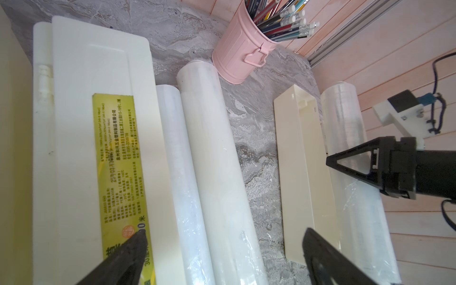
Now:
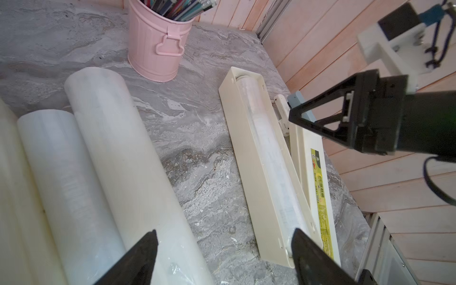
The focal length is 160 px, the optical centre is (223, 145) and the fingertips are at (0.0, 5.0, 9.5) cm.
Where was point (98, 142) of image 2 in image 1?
[198, 120]
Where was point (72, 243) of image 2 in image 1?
[176, 190]
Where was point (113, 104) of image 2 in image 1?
[212, 94]
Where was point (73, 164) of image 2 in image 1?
[180, 131]
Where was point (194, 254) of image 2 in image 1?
[253, 231]
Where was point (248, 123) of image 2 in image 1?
[300, 138]
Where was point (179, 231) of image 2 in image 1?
[246, 209]
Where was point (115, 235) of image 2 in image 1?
[198, 195]
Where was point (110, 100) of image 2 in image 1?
[210, 90]
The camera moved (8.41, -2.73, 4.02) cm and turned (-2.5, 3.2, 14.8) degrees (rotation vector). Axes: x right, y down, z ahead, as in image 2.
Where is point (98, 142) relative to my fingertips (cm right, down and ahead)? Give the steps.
Match in image 1: (198, 120)
Lens distortion: small
Without the rotation = (198, 120) rotated by (2.5, -3.2, -14.8) degrees = (182, 121)
Parallax in x = 182 − 98 = 84 px
Pixels from centre = 182 − 223 = -41 px
Depth = (focal length × move right − pixels from centre × move ahead) / parallax = (160 × 8.41 − (-41) × 4.02) / 84 = (1345.6 − (-164.82)) / 84 = 1510.42 / 84 = 18.0 cm
Right of the camera = (x − centre x) × depth / focal length = (98 − 223) × 18.0 / 160 = -14.1 cm
Down from the camera = (y − centre y) × depth / focal length = (142 − 145) × 18.0 / 160 = -0.3 cm
From the fingertips = (right, down, depth) − fingertips = (-14.1, -0.3, 18.0) − (0.0, 5.0, 9.5) = (-14.1, -5.3, 8.5) cm
Would the fingertips close on that exact spot? no
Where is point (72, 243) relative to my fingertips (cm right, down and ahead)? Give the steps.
Match in image 1: (176, 190)
Lens distortion: small
Without the rotation = (176, 190) rotated by (2.5, -3.2, -14.8) degrees = (179, 195)
Parallax in x = 179 − 72 = 107 px
Pixels from centre = 179 − 223 = -44 px
Depth = (focal length × move right − pixels from centre × move ahead) / parallax = (160 × 8.41 − (-44) × 4.02) / 107 = (1345.6 − (-176.88)) / 107 = 1522.48 / 107 = 14.2 cm
Right of the camera ≈ -13.5 cm
Down from the camera ≈ 8.1 cm
From the fingertips = (right, down, depth) − fingertips = (-13.5, 8.1, 14.2) − (0.0, 5.0, 9.5) = (-13.5, 3.1, 4.7) cm
Would the fingertips close on that exact spot? no
